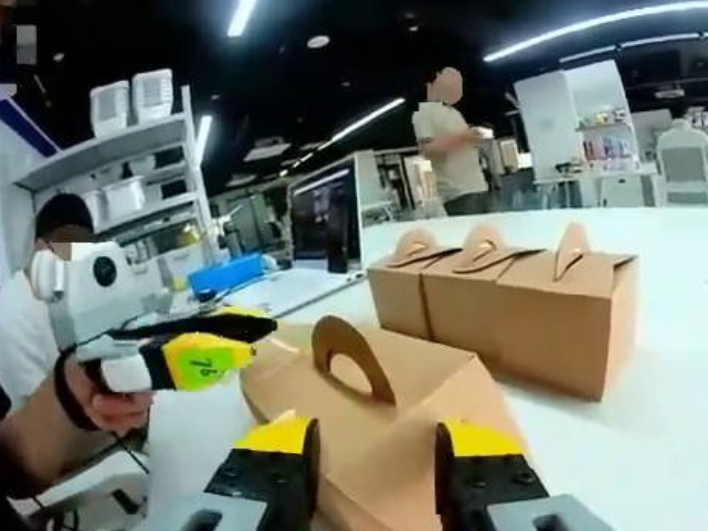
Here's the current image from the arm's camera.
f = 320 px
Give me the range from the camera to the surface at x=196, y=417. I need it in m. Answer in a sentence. The surface at x=196, y=417 sits 0.288 m from the camera.
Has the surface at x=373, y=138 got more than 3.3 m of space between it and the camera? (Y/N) Y
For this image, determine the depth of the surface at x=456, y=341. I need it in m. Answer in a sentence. The surface at x=456, y=341 sits 0.294 m from the camera.
